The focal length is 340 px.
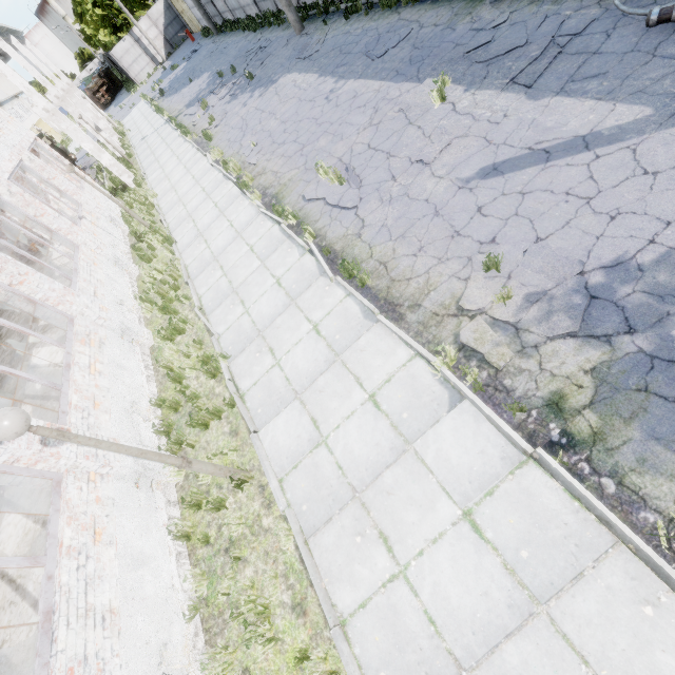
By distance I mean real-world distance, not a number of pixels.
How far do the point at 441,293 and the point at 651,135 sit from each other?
147 inches

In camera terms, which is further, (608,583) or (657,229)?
(657,229)

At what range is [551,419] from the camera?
3934 millimetres

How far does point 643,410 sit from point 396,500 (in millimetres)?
2922

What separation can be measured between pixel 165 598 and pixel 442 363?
5.13m

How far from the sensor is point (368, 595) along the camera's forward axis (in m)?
4.02

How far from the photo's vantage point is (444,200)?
6430 millimetres

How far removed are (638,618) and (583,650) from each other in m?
0.55

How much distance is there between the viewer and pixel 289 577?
4578 millimetres

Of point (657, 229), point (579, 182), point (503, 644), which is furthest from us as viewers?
point (579, 182)

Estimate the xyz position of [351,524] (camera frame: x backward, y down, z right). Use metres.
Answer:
(-4.50, 2.49, 0.19)

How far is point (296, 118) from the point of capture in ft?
39.0

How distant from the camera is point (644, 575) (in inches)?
119

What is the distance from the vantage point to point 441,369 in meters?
4.73

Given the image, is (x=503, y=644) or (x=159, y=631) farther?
(x=159, y=631)

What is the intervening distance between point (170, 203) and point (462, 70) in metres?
12.0

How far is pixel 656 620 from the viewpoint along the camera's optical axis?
288 centimetres

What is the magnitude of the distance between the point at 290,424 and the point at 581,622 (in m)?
4.18

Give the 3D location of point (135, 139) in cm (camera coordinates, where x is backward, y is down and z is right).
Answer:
(-2555, -1497, -1529)

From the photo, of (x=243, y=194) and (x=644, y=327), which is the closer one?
(x=644, y=327)

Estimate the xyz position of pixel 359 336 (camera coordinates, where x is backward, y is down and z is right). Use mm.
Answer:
(-5922, -9, 379)

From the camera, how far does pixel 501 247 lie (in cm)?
528

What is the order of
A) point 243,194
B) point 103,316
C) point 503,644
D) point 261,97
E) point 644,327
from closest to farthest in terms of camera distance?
point 503,644 < point 644,327 < point 103,316 < point 243,194 < point 261,97
